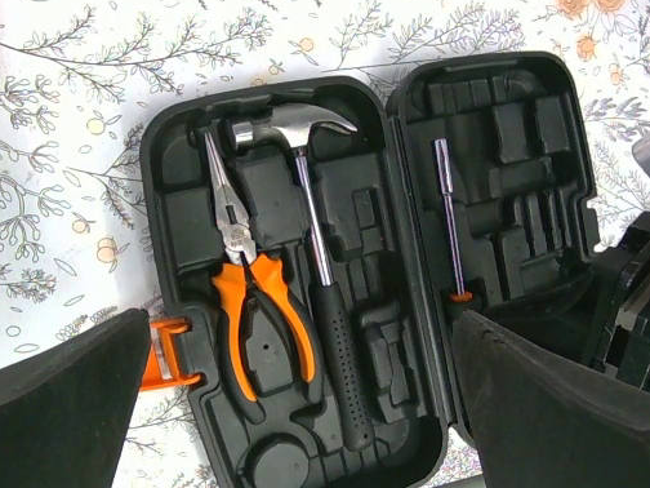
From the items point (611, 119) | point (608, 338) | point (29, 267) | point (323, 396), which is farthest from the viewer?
point (611, 119)

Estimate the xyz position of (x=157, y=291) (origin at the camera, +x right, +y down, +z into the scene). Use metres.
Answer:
(-0.095, 0.027, 0.281)

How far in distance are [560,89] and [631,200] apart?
0.134 metres

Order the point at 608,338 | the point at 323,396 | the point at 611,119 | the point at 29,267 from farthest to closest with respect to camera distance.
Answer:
1. the point at 611,119
2. the point at 323,396
3. the point at 29,267
4. the point at 608,338

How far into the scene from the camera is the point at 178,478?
11.29 inches

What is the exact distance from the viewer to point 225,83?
0.293m

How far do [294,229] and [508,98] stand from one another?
0.620ft

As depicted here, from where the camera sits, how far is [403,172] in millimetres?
304

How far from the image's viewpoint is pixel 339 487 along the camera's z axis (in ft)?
1.019

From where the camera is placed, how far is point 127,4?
0.894 feet

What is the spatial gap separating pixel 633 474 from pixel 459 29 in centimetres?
34.2

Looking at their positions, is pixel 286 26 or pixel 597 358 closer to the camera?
pixel 597 358

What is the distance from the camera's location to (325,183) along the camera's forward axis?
0.289 m

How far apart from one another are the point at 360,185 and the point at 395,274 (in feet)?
0.195

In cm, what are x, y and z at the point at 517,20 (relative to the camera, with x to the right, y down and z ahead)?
(14.1, -16.4, 37.2)

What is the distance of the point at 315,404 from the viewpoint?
303 millimetres

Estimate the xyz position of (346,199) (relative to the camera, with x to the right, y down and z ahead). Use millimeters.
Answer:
(12, -26, 294)

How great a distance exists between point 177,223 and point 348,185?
100mm

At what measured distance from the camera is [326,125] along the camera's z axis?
0.293 meters

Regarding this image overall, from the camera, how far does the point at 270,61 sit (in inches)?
11.93

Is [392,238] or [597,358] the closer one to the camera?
[597,358]

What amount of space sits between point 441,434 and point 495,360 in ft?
0.729

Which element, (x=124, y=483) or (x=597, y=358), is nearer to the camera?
(x=597, y=358)
